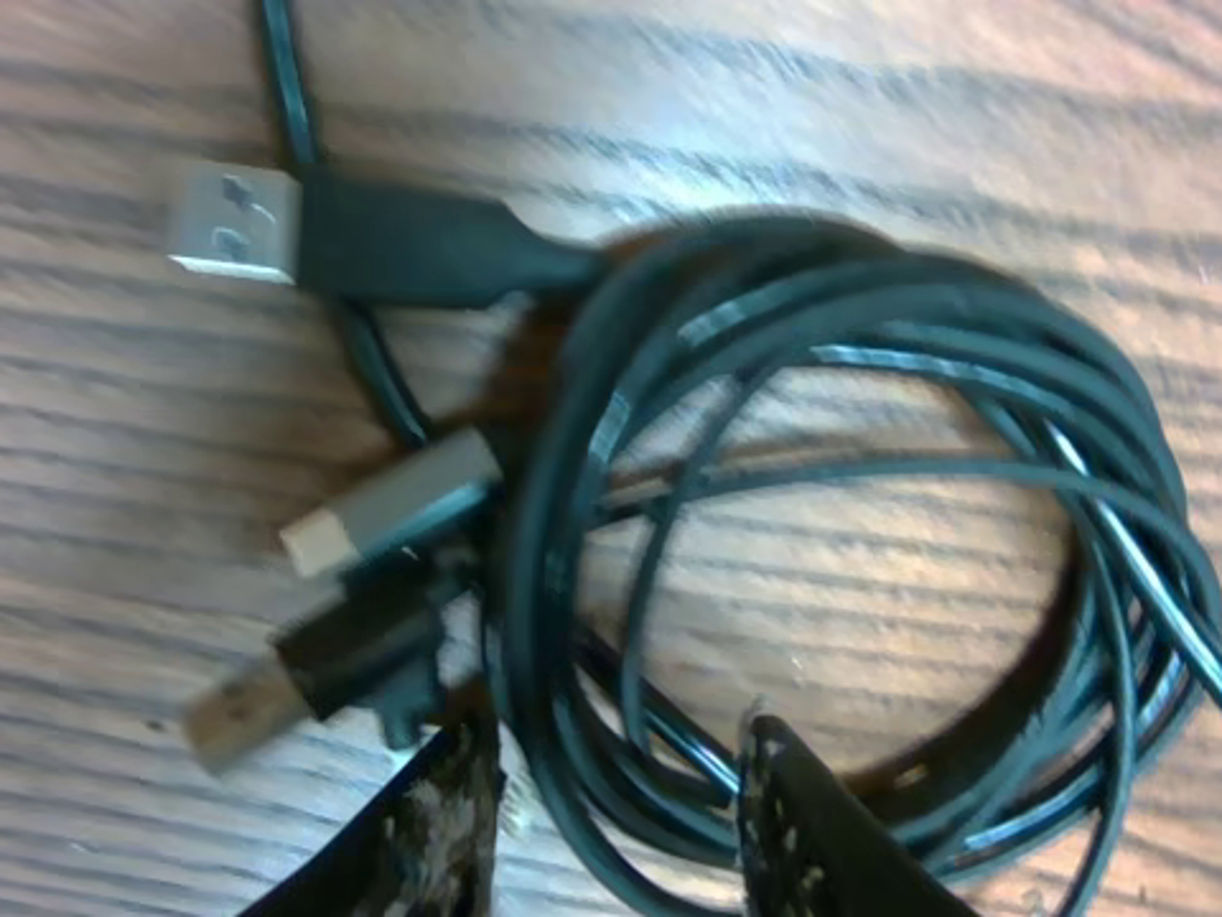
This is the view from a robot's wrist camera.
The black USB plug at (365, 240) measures 1.5 cm across.
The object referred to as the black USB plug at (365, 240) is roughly 5.3 cm long.
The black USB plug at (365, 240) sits 10.3 cm from the camera.
